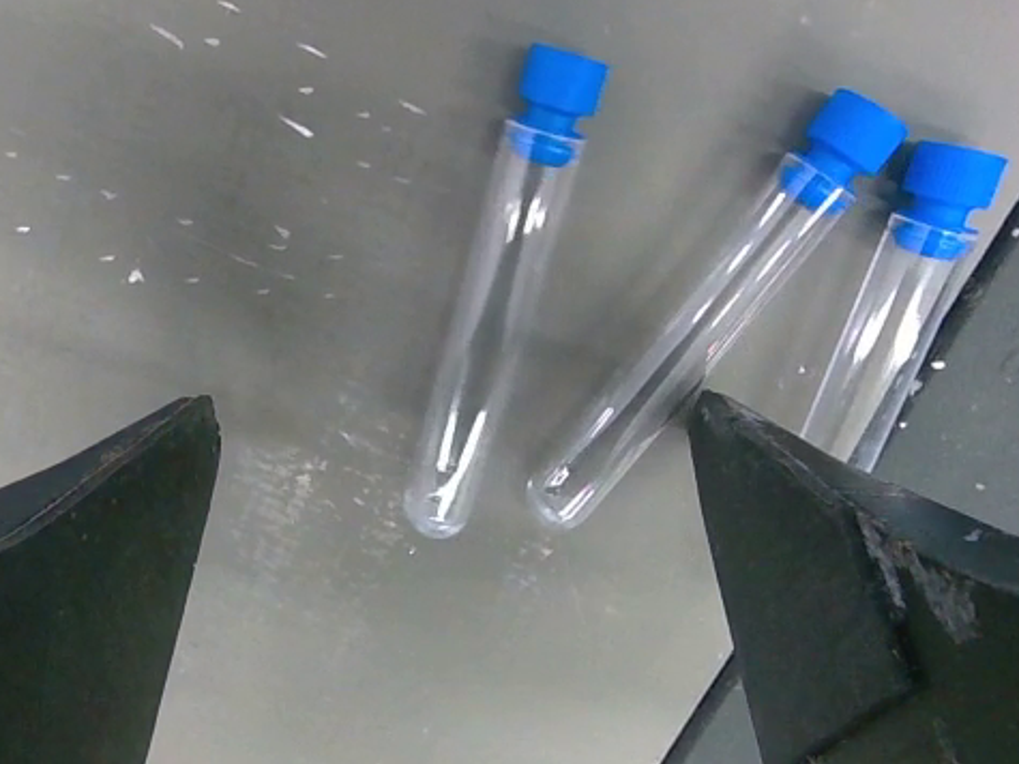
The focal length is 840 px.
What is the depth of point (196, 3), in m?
0.14
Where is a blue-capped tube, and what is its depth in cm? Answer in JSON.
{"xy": [558, 84], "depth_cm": 12.9}
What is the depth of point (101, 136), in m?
0.15
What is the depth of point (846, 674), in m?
0.09
